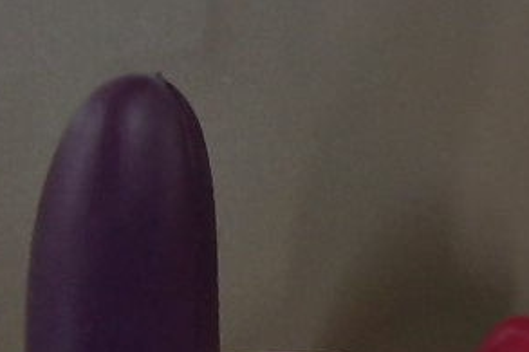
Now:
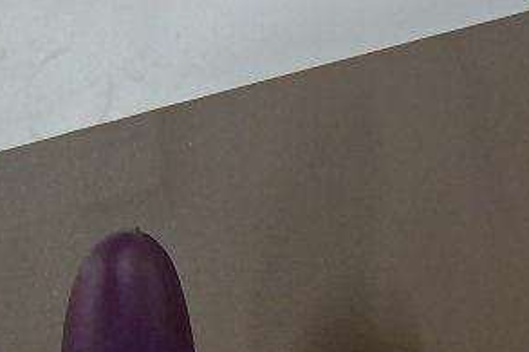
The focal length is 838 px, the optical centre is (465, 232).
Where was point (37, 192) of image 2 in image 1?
[50, 37]
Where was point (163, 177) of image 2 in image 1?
[206, 35]
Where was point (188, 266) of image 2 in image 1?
[224, 150]
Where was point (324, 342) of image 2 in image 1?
[385, 268]
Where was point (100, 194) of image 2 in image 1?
[126, 47]
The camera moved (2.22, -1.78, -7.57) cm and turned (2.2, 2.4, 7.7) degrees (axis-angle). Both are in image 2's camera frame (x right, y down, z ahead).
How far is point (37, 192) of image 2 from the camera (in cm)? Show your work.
Match in image 1: (50, 37)
Lens distortion: small
With the camera's turn undone = (50, 37) rotated by (-2.2, -2.4, -7.7) degrees = (-12, 127)
Parallax in y = 127 - 192 = -65 px
Pixels from centre = 127 - 232 = -105 px
Depth = (focal length * move down - pixels from centre * move ahead) / parallax = (838 * (-1.78) - (-105) * (-7.57)) / (-65) = (-1491.64 - 794.85) / (-65) = -2286.49 / (-65) = 35.2 cm
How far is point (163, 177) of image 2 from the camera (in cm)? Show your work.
Match in image 1: (206, 35)
Lens distortion: small
With the camera's turn undone = (206, 35) rotated by (-2.2, -2.4, -7.7) degrees = (147, 105)
Parallax in y = 105 - 177 = -72 px
Pixels from centre = 105 - 232 = -127 px
Depth = (focal length * move down - pixels from centre * move ahead) / parallax = (838 * (-1.78) - (-127) * (-7.57)) / (-72) = (-1491.64 - 961.39) / (-72) = -2453.03 / (-72) = 34.1 cm
